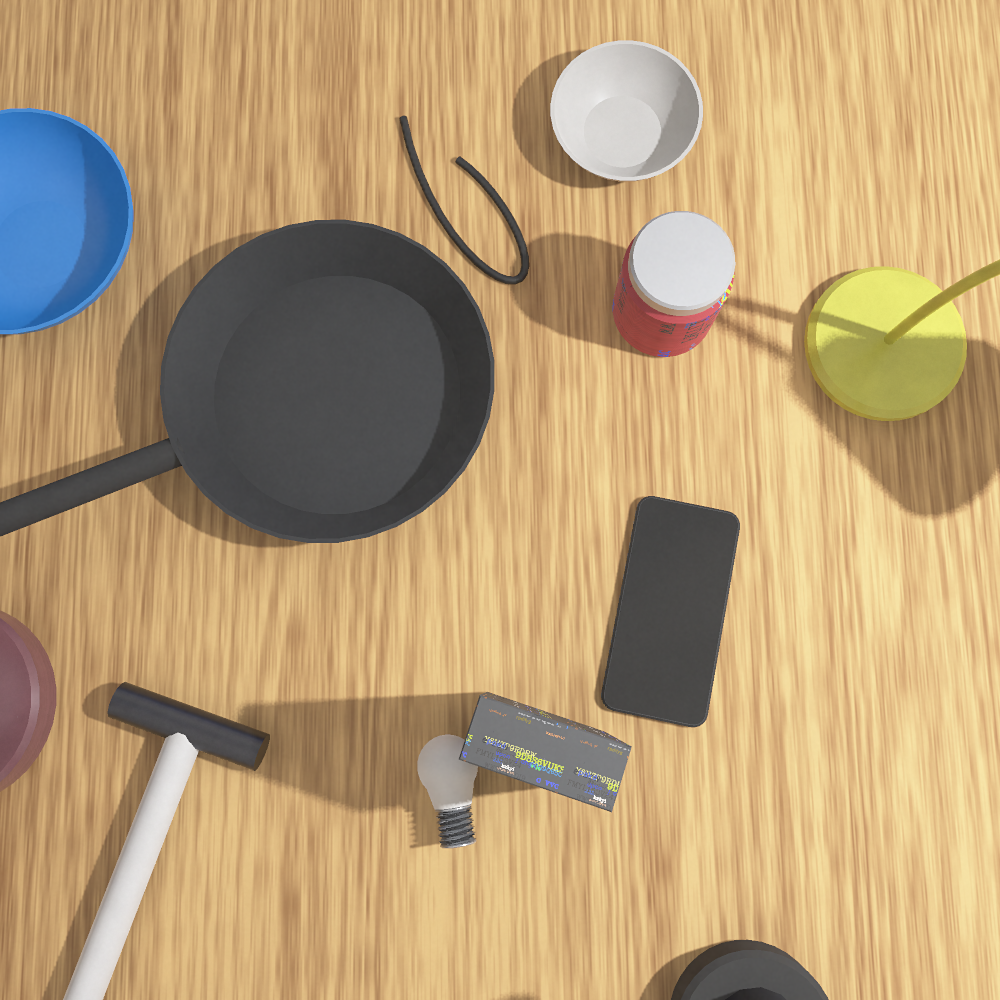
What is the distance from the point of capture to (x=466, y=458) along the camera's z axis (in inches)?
28.84

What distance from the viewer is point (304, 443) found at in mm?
778

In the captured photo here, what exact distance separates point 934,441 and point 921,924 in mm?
343

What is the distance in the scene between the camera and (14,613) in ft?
2.503

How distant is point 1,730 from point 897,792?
0.624 metres

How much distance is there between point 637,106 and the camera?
821 millimetres

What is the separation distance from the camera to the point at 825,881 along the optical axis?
723 millimetres

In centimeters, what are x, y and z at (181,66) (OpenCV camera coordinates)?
(-25.6, -34.8, 83.7)

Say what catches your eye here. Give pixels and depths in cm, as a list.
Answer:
- box [545,750]: 57.0 cm
- bulb [449,788]: 70.1 cm

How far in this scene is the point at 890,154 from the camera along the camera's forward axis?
81.5cm

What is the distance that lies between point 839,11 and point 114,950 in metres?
0.888

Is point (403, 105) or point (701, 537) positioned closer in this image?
point (701, 537)

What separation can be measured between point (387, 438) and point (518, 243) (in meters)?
0.182

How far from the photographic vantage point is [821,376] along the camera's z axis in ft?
2.527

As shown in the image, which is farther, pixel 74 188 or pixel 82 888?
pixel 74 188

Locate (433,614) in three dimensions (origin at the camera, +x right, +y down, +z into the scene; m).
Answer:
(-0.048, 0.083, 0.759)

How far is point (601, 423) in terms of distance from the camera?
0.781 m
